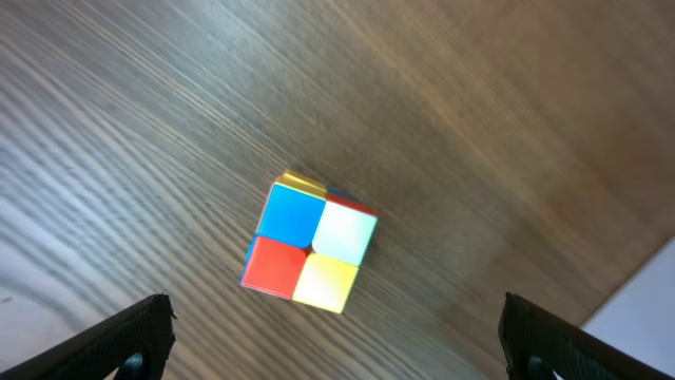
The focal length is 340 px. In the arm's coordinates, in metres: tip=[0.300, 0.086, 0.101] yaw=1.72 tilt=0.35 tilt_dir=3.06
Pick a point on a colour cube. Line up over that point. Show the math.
Colour cube: at (308, 247)
Going straight down, the gripper lands at: (324, 248)
Error right in the image ≈ -0.007 m
Error up in the image ≈ 0.001 m
Image right, in the arm's axes = (cos(yaw), sin(yaw)) = (cos(1.72), sin(1.72)) = (-0.149, 0.989)
Image up, in the arm's axes = (-sin(yaw), cos(yaw)) = (-0.989, -0.149)
Move = error right · image right + error up · image up = -0.007 · (-0.149, 0.989) + 0.001 · (-0.989, -0.149) = (0.000, -0.007) m
Target = tip + move = (0.300, 0.086) + (0.000, -0.007) = (0.300, 0.079) m
Distance to move = √(0.000² + (-0.007)²) = 0.007 m
Lined up before the move (within 0.02 m)? 0.007 < 0.02, so yes
